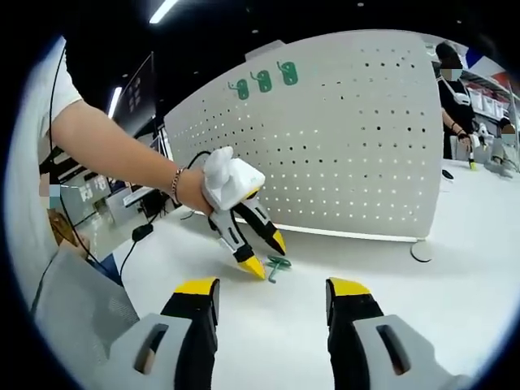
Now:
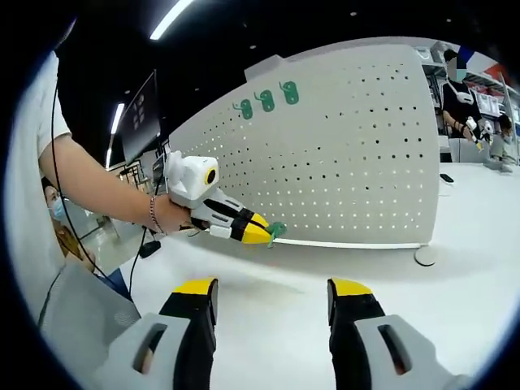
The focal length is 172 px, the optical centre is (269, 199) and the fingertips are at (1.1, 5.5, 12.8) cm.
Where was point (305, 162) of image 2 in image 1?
[302, 145]
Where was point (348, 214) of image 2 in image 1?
[344, 201]
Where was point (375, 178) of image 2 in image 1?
[375, 166]
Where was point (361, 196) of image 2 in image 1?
[359, 183]
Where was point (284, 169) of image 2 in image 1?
[280, 152]
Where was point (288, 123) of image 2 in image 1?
[285, 105]
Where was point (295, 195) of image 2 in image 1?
[290, 179]
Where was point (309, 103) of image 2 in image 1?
[309, 85]
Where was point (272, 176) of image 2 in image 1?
[267, 159]
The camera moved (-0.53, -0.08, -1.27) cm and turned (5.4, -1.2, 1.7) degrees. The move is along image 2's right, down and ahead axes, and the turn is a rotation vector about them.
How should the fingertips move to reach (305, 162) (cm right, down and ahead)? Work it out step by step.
In image 1: (302, 145)
Lens distortion: small
Without the rotation = (302, 145) rotated by (-5.4, 1.2, -1.7) degrees = (304, 161)
Disparity in x = 304 - 305 = -1 px, too small to triangulate
Depth by eye ≈ 30.5 cm
Right of the camera ≈ 6.6 cm
Down from the camera ≈ -6.9 cm
Offset = (right, down, depth) - fingertips = (6.6, -6.9, 30.5) - (1.1, 5.5, 12.8) = (5.5, -12.4, 17.7) cm
Between the fingers? no
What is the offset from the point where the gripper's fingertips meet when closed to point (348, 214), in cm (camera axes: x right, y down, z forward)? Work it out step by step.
In image 1: (344, 201)
Lens distortion: small
Without the rotation = (344, 201) rotated by (-5.4, 1.2, -1.7) degrees = (349, 215)
Disparity in x = 349 - 348 = 1 px, too small to triangulate
Depth by eye ≈ 30.0 cm
Right of the camera ≈ 14.7 cm
Down from the camera ≈ 2.7 cm
Offset = (right, down, depth) - fingertips = (14.7, 2.7, 30.0) - (1.1, 5.5, 12.8) = (13.6, -2.8, 17.2) cm
Between the fingers? no
